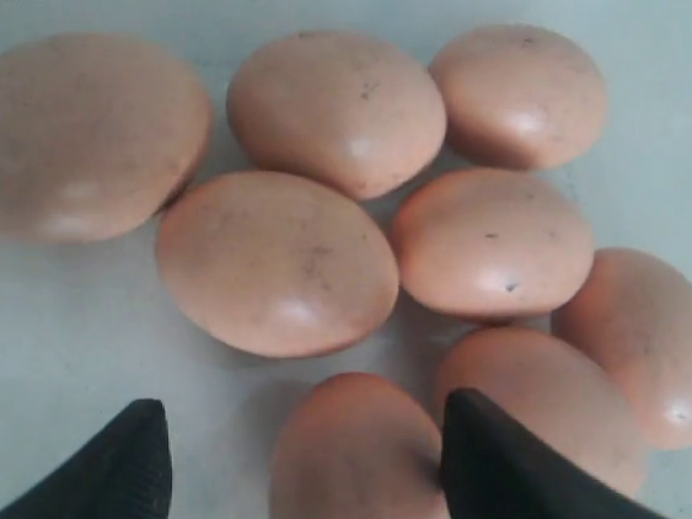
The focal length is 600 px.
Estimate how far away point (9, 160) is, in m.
0.111
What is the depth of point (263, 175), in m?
0.135
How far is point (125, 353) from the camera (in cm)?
15.1
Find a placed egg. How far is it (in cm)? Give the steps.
Location: (65, 142)
Endpoints: (70, 33), (70, 241)
Apparent size = 241 − 33 = 208 px
Physical size ≈ 4.3 cm
Distance from the camera = focal length × physical size ÷ apparent size = 600 × 4.3 ÷ 208 = 12.4 cm
